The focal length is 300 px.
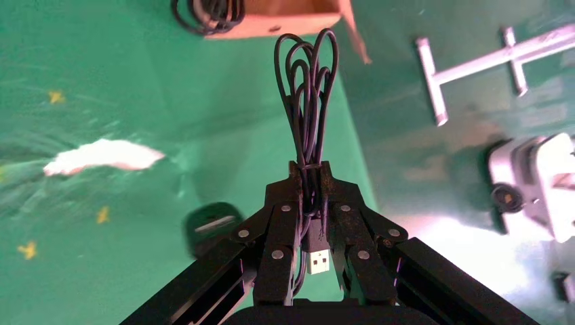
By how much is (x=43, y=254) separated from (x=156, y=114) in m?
0.172

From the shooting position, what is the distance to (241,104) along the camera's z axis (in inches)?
14.84

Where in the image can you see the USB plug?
[317, 260]

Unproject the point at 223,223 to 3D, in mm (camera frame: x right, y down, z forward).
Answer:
(-79, 69, 355)

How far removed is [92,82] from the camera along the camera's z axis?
30.3 centimetres

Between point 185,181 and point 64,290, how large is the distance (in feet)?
0.501

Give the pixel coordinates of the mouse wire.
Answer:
(308,101)

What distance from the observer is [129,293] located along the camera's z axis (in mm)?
306

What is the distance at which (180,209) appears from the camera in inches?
13.18

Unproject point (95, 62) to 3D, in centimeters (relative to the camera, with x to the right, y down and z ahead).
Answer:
(-20.2, -10.8, 30.5)

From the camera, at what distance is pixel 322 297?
0.411 meters

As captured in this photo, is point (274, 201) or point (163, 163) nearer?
point (274, 201)

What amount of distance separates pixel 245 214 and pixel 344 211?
0.274m

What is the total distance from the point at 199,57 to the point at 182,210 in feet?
0.602

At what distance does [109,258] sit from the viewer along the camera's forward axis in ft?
0.982

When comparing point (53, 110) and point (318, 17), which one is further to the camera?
point (318, 17)

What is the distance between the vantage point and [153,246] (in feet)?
1.046

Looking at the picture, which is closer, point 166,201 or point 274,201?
point 274,201

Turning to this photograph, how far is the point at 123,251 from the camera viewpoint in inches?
12.03
